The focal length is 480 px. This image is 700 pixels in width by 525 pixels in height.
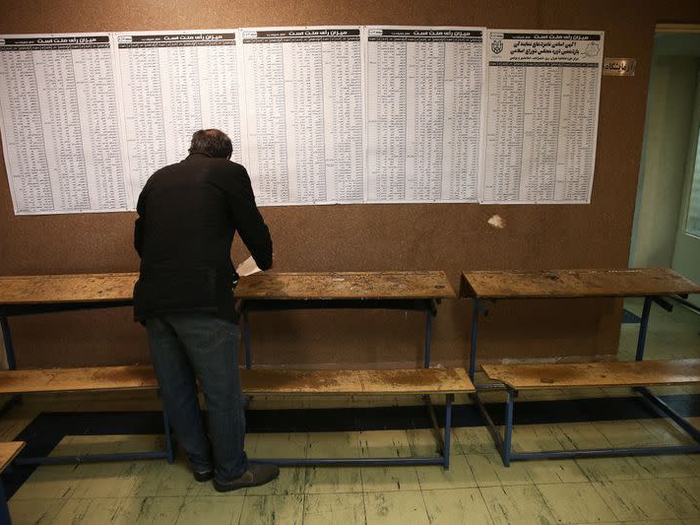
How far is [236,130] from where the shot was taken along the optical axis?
3125 mm

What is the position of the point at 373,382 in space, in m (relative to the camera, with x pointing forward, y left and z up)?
(2.47, -0.12, -0.61)

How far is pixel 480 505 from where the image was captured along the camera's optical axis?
2.25 meters

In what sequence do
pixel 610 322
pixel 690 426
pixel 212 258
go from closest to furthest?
pixel 212 258, pixel 690 426, pixel 610 322

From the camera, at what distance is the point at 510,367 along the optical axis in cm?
261

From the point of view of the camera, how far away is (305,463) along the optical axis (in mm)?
2495

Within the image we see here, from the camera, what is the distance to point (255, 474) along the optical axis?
238 centimetres

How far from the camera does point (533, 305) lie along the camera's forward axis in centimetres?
350

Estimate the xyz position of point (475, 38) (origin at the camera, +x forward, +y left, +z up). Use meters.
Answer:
(3.05, -0.79, 1.42)

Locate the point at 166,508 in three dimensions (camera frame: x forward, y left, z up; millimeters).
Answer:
(2245, 851, -1144)

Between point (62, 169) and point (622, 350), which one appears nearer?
point (62, 169)

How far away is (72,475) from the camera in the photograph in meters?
2.48

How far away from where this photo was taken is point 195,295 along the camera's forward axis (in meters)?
2.00

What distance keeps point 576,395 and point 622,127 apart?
1831 mm

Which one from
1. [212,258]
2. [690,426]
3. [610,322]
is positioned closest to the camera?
[212,258]

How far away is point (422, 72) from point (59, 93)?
2.31 m

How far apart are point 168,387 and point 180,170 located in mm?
997

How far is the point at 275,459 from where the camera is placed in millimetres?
2517

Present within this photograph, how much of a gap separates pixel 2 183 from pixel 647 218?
19.0 feet

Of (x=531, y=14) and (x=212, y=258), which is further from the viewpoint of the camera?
(x=531, y=14)

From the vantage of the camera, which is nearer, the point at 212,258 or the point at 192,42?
the point at 212,258

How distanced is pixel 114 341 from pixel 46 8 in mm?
2189

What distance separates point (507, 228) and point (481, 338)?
0.83 meters
